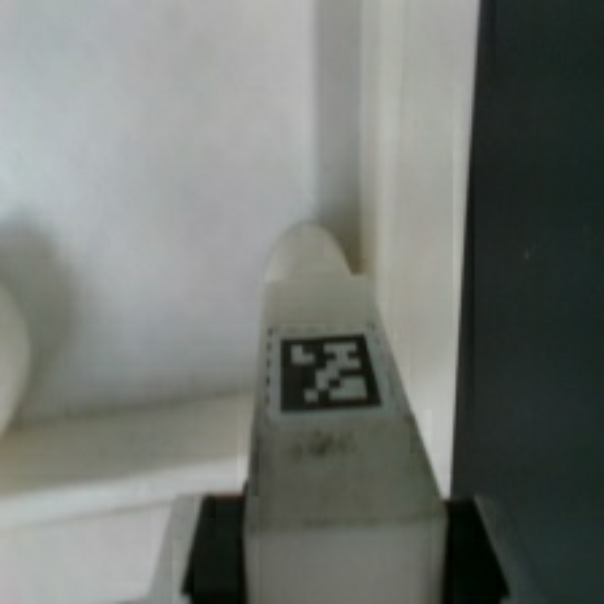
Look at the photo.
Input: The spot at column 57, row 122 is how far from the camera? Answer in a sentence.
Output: Along the camera's viewing axis, the spot at column 57, row 122 is 13.8 centimeters out.
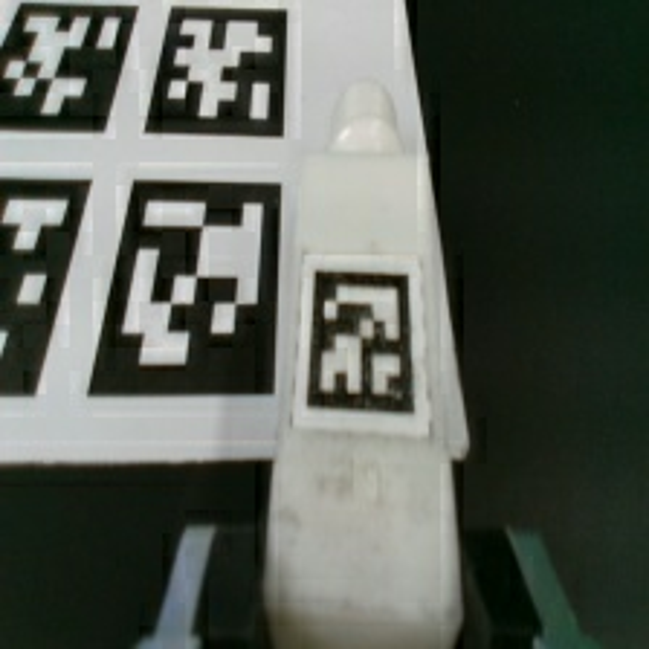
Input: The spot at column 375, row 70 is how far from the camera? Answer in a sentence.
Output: Along the camera's viewing axis, the spot at column 375, row 70 is 17.9 centimeters out.
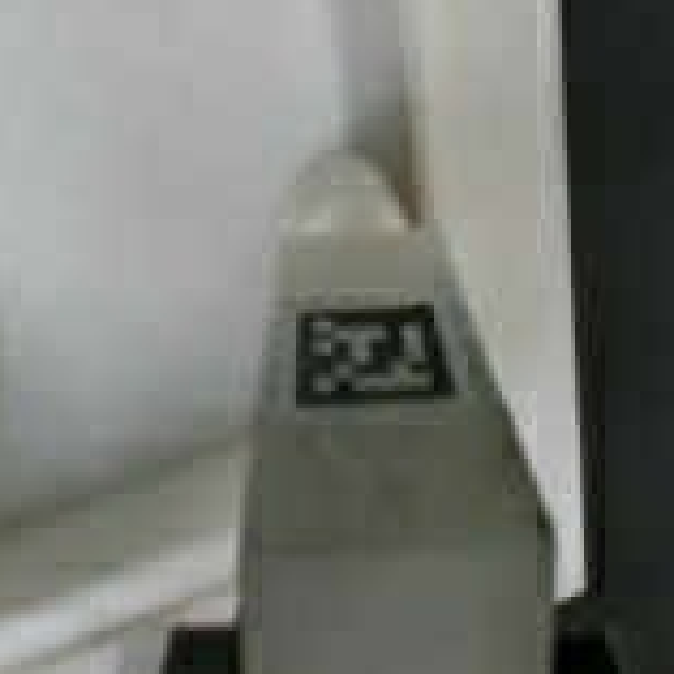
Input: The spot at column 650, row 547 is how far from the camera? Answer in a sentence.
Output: Along the camera's viewing axis, the spot at column 650, row 547 is 18.6 centimeters out.
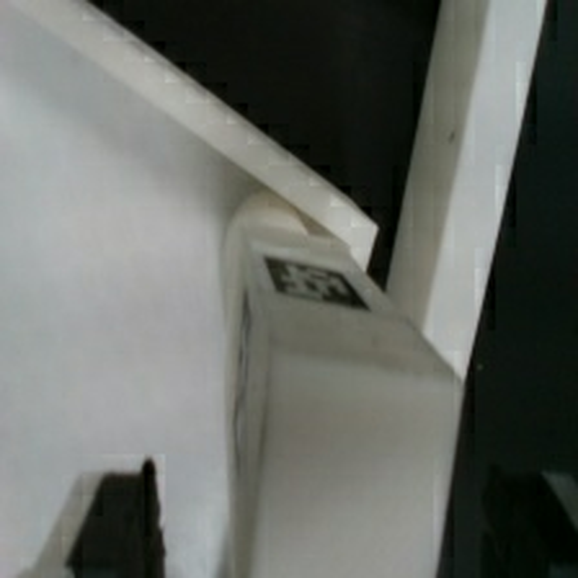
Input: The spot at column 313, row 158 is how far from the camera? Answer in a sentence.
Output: Along the camera's viewing axis, the spot at column 313, row 158 is 15.3 centimeters out.
